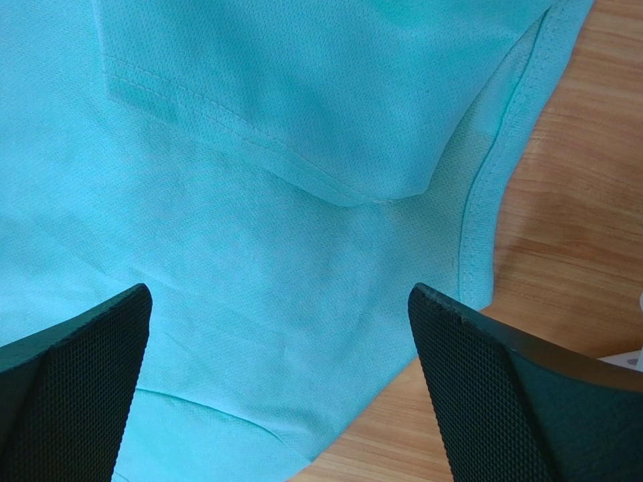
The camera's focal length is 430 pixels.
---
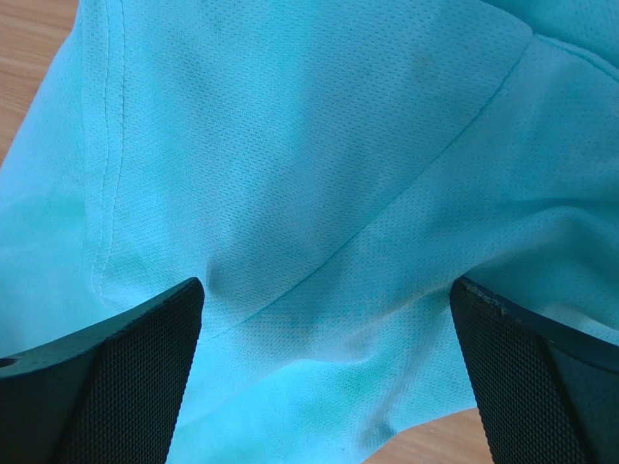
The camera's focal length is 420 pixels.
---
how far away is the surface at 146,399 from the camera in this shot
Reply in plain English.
Somewhere near 0.103 metres.

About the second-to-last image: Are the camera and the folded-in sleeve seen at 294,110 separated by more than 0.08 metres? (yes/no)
yes

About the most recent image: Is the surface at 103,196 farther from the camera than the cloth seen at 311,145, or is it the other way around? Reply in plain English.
The more distant is the surface at 103,196.

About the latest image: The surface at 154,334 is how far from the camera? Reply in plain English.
0.108 metres, roughly.

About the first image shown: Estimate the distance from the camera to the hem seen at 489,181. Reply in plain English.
0.194 metres from the camera.

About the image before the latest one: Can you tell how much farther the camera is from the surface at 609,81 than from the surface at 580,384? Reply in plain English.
Something like 0.109 metres.

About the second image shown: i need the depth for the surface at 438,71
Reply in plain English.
Roughly 0.119 metres from the viewpoint.

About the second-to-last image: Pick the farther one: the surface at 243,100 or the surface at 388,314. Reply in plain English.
The surface at 388,314, I'd say.

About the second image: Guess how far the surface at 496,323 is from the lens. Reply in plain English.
Around 0.104 metres.

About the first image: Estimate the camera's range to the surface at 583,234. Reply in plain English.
Close to 0.199 metres.

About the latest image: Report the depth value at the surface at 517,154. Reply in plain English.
About 0.123 metres from the camera.

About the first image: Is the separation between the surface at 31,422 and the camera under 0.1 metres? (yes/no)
yes

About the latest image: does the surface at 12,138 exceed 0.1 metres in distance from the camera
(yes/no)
yes

